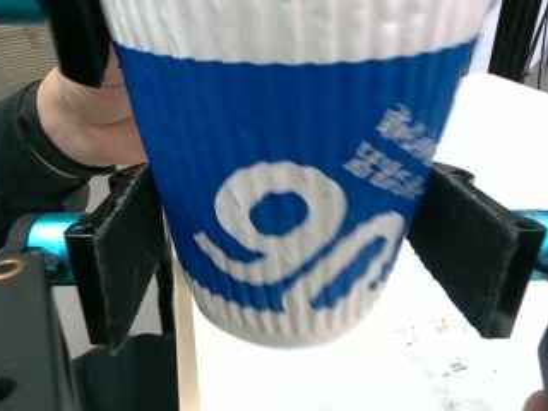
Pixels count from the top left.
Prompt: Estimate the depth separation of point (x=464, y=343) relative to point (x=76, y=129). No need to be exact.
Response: 5 cm.

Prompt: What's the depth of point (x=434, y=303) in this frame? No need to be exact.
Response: 28 cm.

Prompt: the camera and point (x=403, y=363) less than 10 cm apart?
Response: Nope.

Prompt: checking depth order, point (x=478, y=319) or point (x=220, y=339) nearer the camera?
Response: Point (x=478, y=319).

